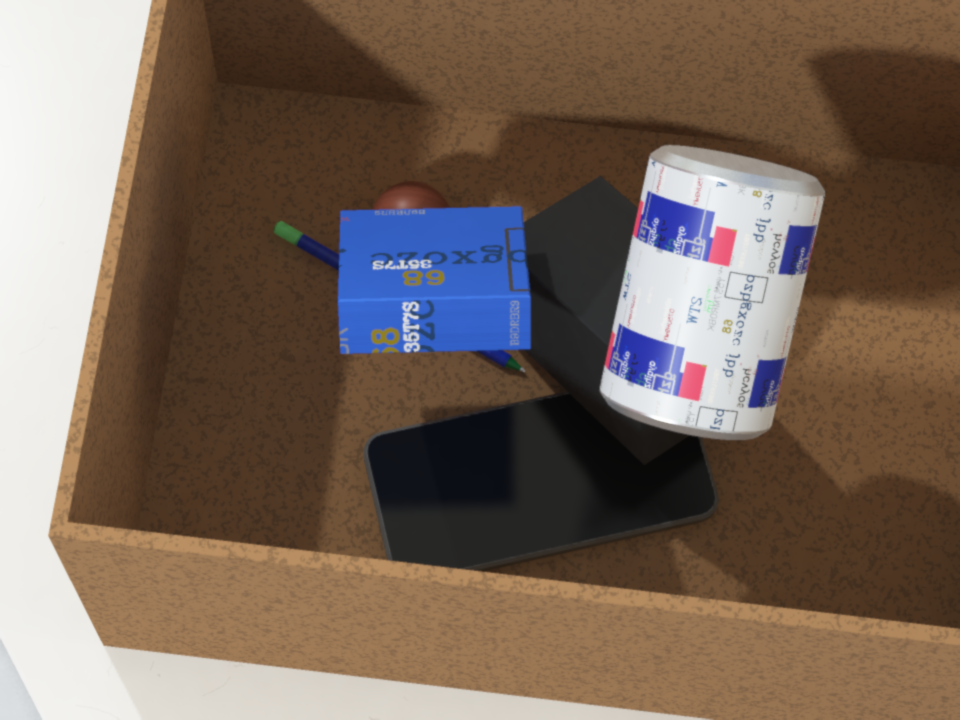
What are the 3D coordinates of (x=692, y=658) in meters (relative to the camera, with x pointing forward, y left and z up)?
(1.014, -0.089, -0.125)

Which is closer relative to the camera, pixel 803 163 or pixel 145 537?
pixel 145 537

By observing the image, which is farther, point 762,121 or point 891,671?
point 762,121

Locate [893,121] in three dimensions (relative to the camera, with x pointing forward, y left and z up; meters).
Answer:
(1.174, -0.200, 0.115)

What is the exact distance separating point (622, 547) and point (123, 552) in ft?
0.878

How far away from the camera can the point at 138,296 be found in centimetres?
106.3

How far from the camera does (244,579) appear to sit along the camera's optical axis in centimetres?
98.3

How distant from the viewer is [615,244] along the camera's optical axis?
110.5 centimetres

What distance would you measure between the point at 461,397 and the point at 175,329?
0.142 meters

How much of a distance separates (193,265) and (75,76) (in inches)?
4.85

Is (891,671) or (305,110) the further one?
(305,110)

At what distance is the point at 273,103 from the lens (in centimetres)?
121.7

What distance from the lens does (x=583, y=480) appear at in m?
1.138

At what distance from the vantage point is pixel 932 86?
1.138 metres

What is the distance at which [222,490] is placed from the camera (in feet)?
3.746

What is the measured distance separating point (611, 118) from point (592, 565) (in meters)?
0.229

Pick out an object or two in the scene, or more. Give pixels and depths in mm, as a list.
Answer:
- can (711, 292): 980 mm

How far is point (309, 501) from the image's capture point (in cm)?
114.1
